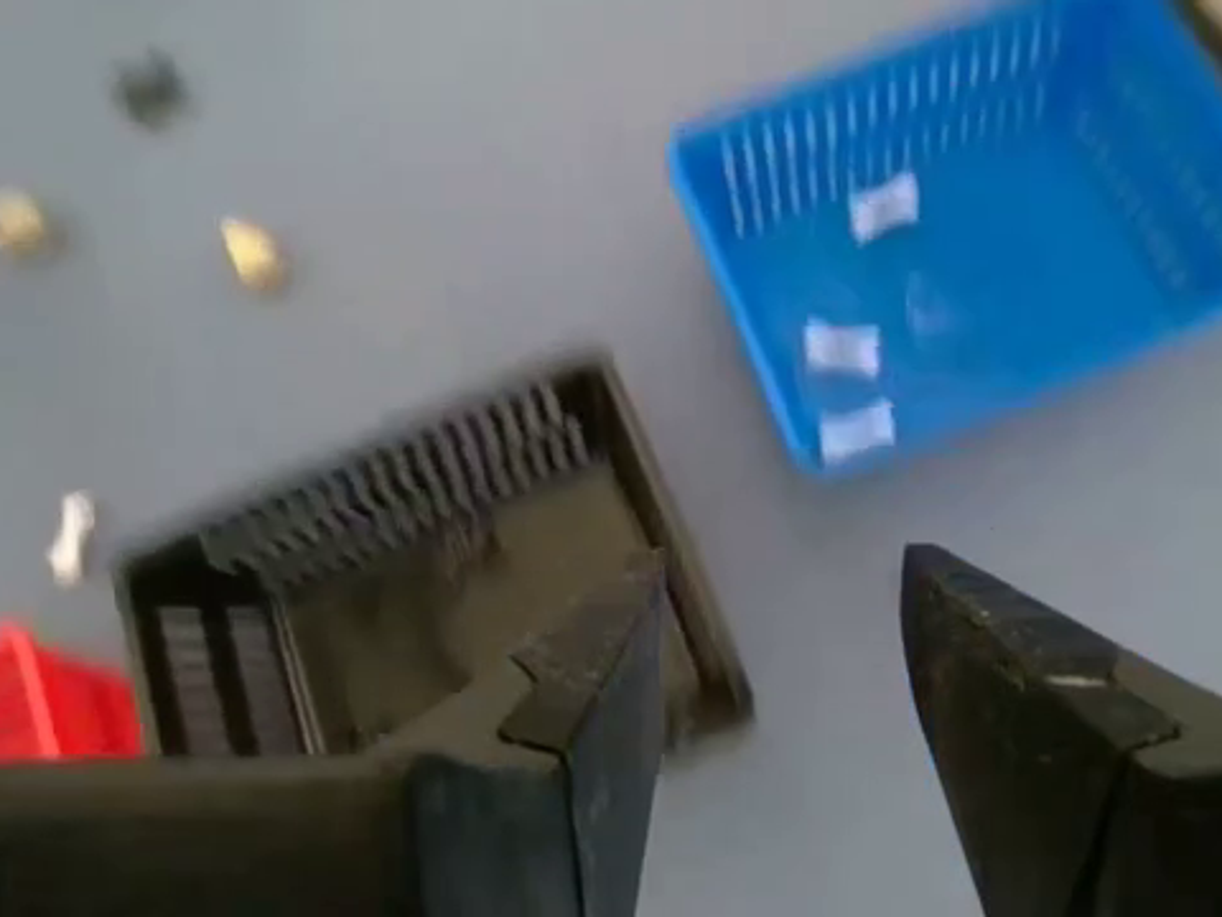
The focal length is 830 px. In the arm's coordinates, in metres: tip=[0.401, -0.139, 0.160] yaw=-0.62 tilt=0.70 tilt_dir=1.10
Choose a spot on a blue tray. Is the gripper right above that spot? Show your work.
Blue tray: at (1116, 220)
Going straight down, the gripper lands at: (801, 684)
Error right in the picture ≈ 0.114 m
Error up in the picture ≈ 0.152 m
Picture right, in the arm's axes = (cos(yaw), sin(yaw)) = (cos(-0.62), sin(-0.62)) = (0.814, -0.581)
Picture up, in the arm's axes = (-sin(yaw), cos(yaw)) = (0.581, 0.814)
Move = error right · picture right + error up · picture up = 0.114 · (0.814, -0.581) + 0.152 · (0.581, 0.814) = (0.181, 0.057) m
Goal = tip + move = (0.401, -0.139) + (0.181, 0.057) = (0.582, -0.082) m
Length of the move = √(0.181² + 0.057²) = 0.190 m
Lined up (within 0.02 m)? 0.190 ≥ 0.02, so no
